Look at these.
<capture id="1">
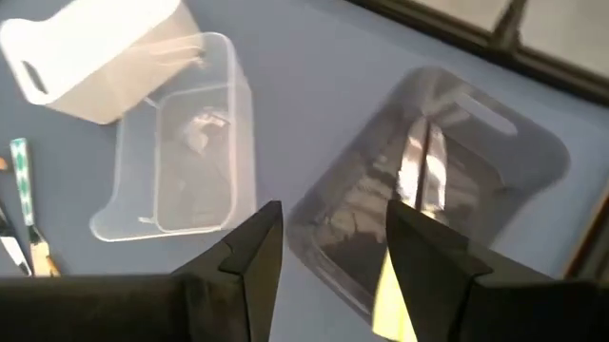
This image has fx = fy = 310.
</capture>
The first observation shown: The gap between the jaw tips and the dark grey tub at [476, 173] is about 0.260 meters.
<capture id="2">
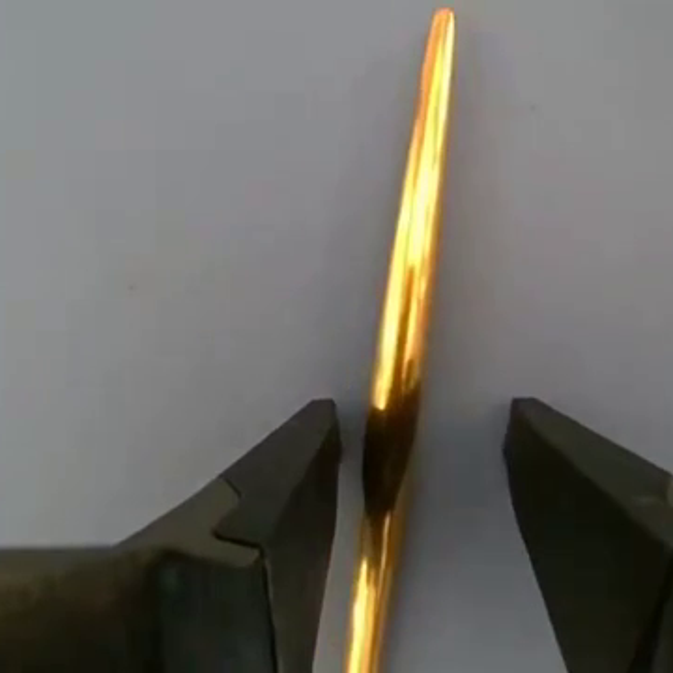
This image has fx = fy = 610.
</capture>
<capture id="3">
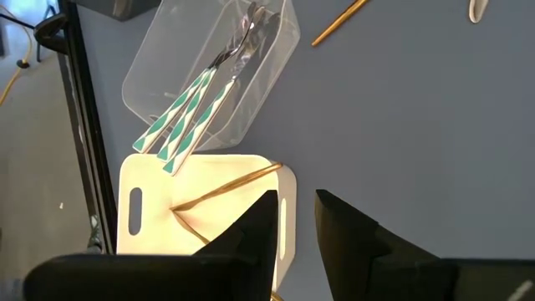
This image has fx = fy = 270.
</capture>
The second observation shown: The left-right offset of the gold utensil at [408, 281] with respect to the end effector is 0.003 meters left.
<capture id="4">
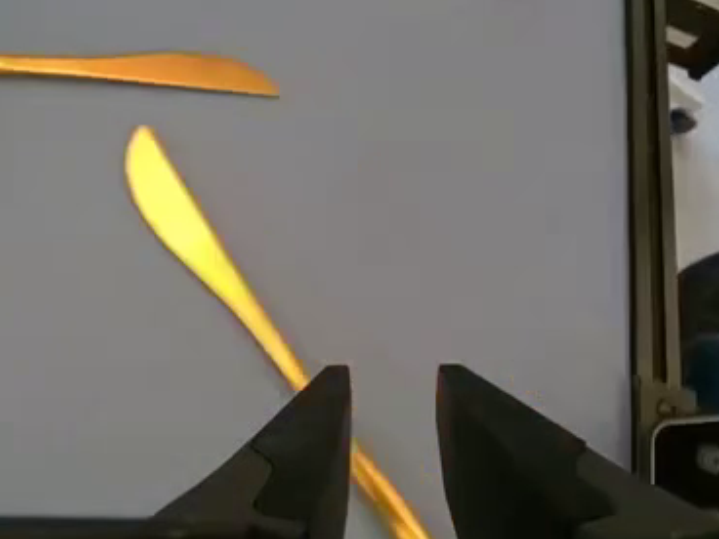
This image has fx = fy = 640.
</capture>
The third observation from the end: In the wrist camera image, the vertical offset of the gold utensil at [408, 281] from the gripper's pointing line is 0.029 meters up.
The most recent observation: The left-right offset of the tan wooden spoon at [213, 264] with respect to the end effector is 0.046 meters left.
